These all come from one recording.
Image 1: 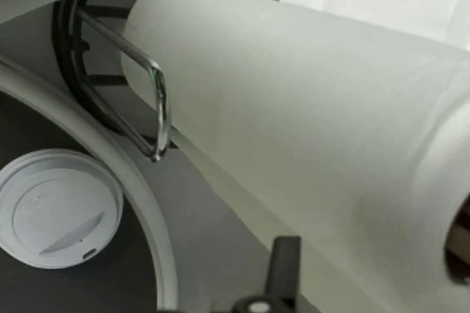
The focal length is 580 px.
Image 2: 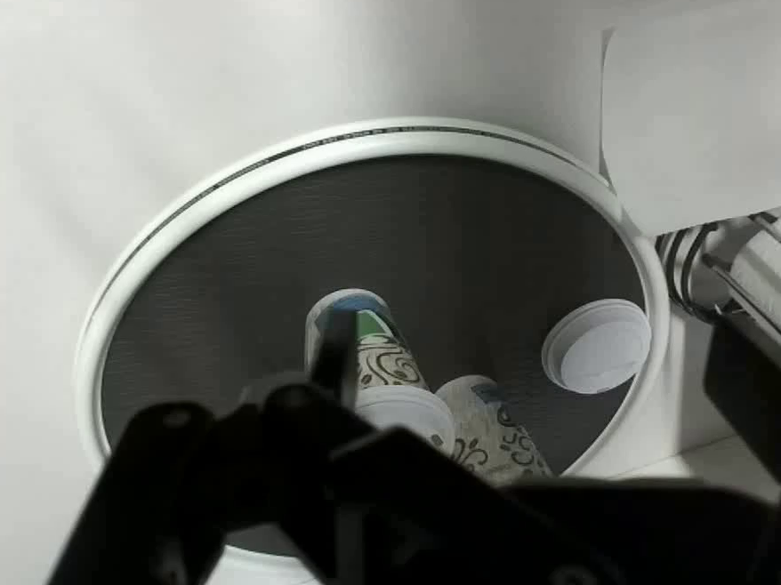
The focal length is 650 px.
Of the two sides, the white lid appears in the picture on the right.
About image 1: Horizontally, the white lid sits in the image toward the left.
